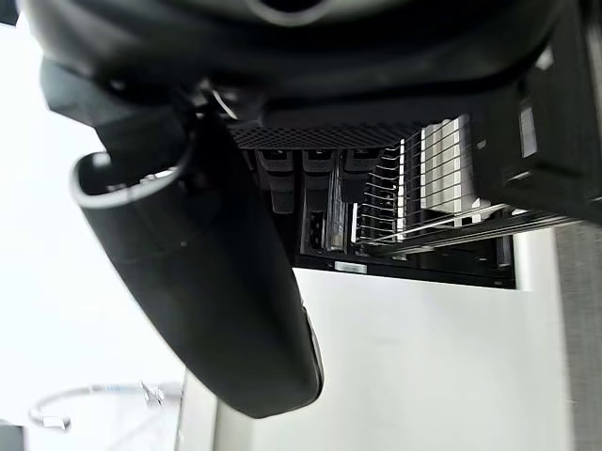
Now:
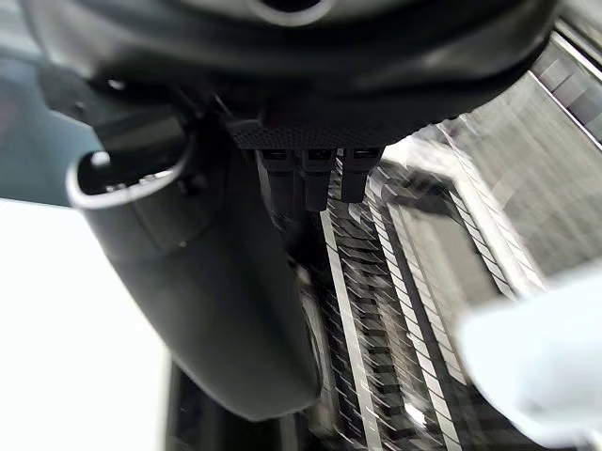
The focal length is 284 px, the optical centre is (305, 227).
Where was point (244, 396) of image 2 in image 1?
on the gripper
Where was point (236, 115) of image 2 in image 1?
on the gripper
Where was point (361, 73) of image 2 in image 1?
on the gripper
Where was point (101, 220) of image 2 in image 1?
on the gripper
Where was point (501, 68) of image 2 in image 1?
on the gripper
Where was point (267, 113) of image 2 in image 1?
on the gripper
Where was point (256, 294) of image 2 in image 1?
on the gripper
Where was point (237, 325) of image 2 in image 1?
on the gripper
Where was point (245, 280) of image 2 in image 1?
on the gripper
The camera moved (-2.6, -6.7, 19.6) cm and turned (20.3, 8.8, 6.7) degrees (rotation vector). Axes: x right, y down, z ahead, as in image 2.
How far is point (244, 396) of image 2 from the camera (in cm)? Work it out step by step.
In image 1: it moves with the camera, so can't triangulate
Depth ~ 7.9 cm
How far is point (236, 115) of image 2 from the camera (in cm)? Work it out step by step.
In image 1: it moves with the camera, so can't triangulate
Depth ~ 5.5 cm
